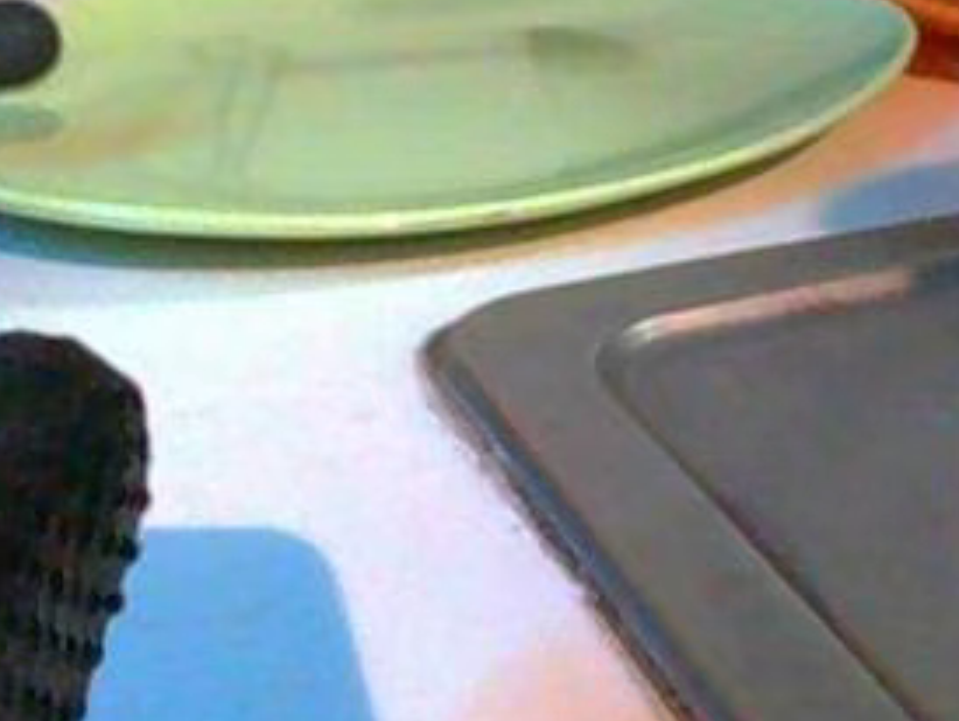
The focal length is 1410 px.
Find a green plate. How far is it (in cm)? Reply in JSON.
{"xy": [278, 89], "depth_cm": 34.5}
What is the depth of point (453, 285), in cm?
24.6
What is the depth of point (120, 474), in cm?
9.4
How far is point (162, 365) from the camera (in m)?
0.228
